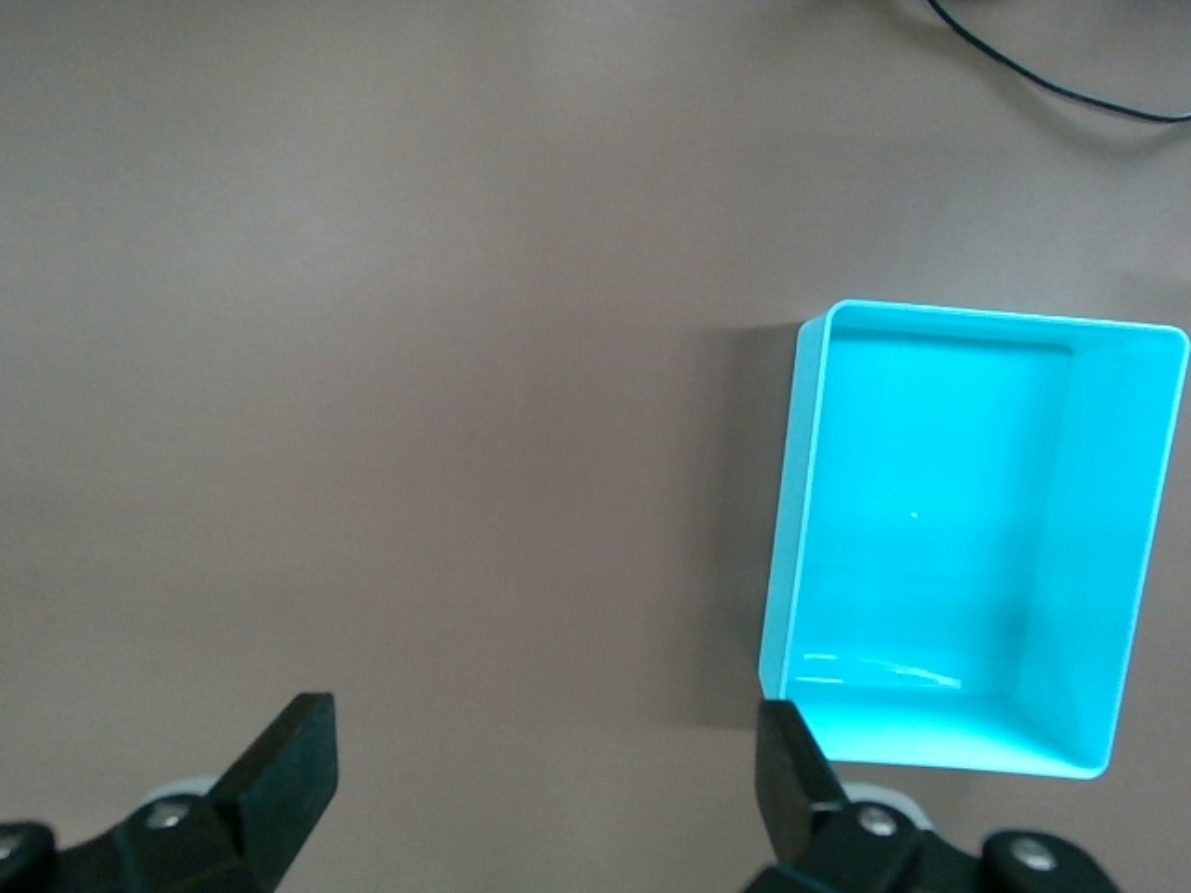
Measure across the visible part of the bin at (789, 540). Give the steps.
True span ≈ 25.7 cm
Edges: (777, 517), (1148, 561)
Apparent span = sqrt((1148 - 777)^2 + (561 - 517)^2) = 374 px
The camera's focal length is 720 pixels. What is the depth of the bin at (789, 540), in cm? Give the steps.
Depth = focal length * true span / apparent span = 720 * 25.7 / 374 = 49.5 cm
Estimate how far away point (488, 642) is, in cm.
60.1
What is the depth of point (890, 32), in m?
0.532
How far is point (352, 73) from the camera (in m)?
0.537
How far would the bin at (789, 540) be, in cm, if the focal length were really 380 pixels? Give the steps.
Depth = focal length * true span / apparent span = 380 * 25.7 / 374 = 26.1 cm
